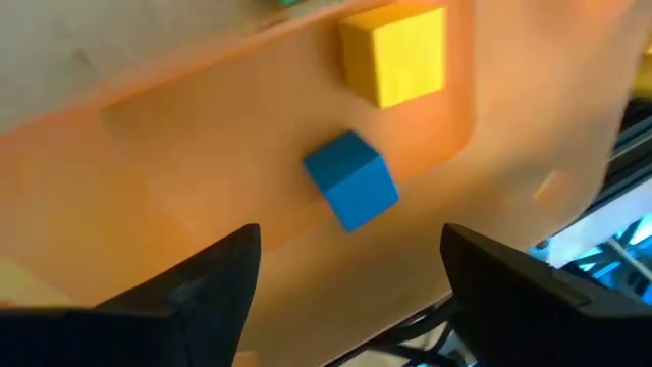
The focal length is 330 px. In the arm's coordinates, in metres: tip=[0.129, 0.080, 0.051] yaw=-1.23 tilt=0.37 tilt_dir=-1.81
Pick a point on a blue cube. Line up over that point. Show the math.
Blue cube: at (350, 182)
Where the gripper would land: (318, 175)
Gap right in the image ≈ 0.012 m
Gap up in the image ≈ -0.001 m
Image right, in the arm's axes = (cos(yaw), sin(yaw)) = (cos(-1.23), sin(-1.23)) = (0.334, -0.942)
Image up, in the arm's axes = (-sin(yaw), cos(yaw)) = (0.942, 0.334)
Move = gap right × image right + gap up × image up = 0.012 × (0.334, -0.942) + (-0.001) × (0.942, 0.334) = (0.003, -0.012) m
Target = tip + move = (0.129, 0.080) + (0.003, -0.012) = (0.132, 0.068) m
Length of the move = √(0.003² + (-0.012)²) = 0.012 m
Already lined up (within 0.02 m)? 0.012 < 0.02, so yes
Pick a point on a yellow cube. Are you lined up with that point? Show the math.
Yellow cube: at (395, 53)
Where the gripper would land: (318, 175)
Gap right in the image ≈ 0.027 m
Gap up in the image ≈ 0.051 m
Image right, in the arm's axes = (cos(yaw), sin(yaw)) = (cos(-1.23), sin(-1.23)) = (0.334, -0.942)
Image up, in the arm's axes = (-sin(yaw), cos(yaw)) = (0.942, 0.334)
Move = gap right × image right + gap up × image up = 0.027 × (0.334, -0.942) + 0.051 × (0.942, 0.334) = (0.057, -0.008) m
Target = tip + move = (0.129, 0.080) + (0.057, -0.008) = (0.186, 0.072) m
Length of the move = √(0.057² + (-0.008)²) = 0.058 m
Lined up (within 0.02 m)? 0.058 ≥ 0.02, so no
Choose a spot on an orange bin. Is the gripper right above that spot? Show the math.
Orange bin: at (204, 133)
Where the gripper would land: (318, 175)
Gap right in the image ≈ -0.043 m
Gap up in the image ≈ 0.019 m
Image right, in the arm's axes = (cos(yaw), sin(yaw)) = (cos(-1.23), sin(-1.23)) = (0.334, -0.942)
Image up, in the arm's axes = (-sin(yaw), cos(yaw)) = (0.942, 0.334)
Move = gap right × image right + gap up × image up = -0.043 × (0.334, -0.942) + 0.019 × (0.942, 0.334) = (0.004, 0.047) m
Target = tip + move = (0.129, 0.080) + (0.004, 0.047) = (0.133, 0.127) m
Length of the move = √(0.004² + 0.047²) = 0.047 m
Lined up (within 0.02 m)? 0.047 ≥ 0.02, so no
